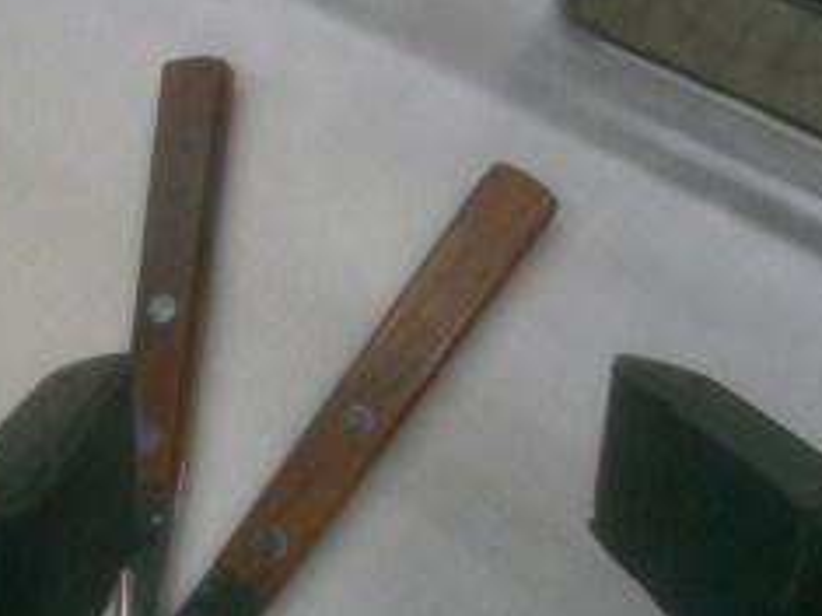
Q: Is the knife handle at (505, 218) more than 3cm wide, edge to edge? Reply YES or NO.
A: NO
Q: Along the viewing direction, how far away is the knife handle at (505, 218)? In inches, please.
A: approximately 5.9in
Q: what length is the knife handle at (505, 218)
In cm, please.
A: approximately 9.6cm
